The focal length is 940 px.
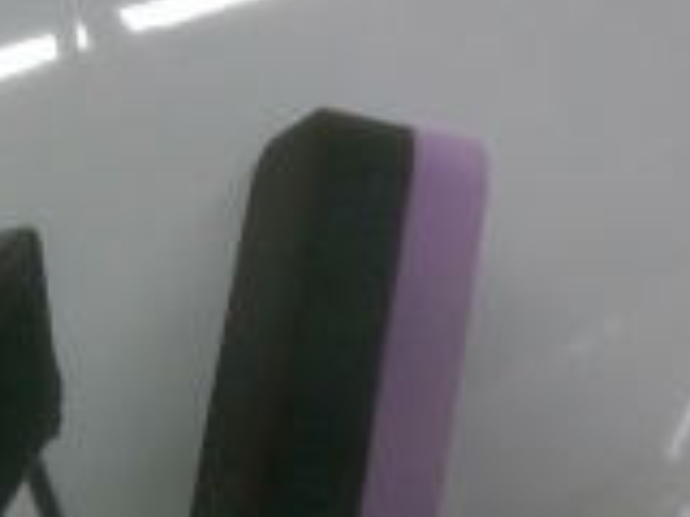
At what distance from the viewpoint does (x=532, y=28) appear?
0.668 ft

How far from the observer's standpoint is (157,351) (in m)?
0.18

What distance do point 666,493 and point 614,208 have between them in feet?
0.21

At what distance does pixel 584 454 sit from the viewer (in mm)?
204

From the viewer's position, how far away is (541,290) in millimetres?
201

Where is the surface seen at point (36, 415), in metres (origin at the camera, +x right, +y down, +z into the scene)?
(-0.029, 0.015, 0.091)

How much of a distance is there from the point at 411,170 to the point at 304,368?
0.102ft

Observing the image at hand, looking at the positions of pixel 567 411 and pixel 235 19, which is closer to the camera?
pixel 235 19

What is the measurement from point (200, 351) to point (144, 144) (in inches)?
1.58

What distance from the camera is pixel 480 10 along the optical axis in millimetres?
199

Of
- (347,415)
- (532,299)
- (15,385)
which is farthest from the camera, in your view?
(532,299)

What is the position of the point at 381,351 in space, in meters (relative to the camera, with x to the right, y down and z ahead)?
(0.005, 0.012, 0.126)

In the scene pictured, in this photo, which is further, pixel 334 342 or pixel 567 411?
pixel 567 411

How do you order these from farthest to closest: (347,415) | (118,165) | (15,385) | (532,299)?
(532,299), (118,165), (347,415), (15,385)

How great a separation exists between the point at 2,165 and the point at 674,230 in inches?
5.70

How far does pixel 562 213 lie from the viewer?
8.03 inches

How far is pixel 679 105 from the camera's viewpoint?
8.50 inches

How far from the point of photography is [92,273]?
173 mm

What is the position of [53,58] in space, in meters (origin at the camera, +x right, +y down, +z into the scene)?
(-0.053, -0.037, 0.171)

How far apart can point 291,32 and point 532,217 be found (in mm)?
65

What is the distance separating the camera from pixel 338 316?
12.7cm

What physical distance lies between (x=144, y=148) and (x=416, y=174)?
2.61 inches

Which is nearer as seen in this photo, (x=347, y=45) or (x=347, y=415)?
(x=347, y=415)
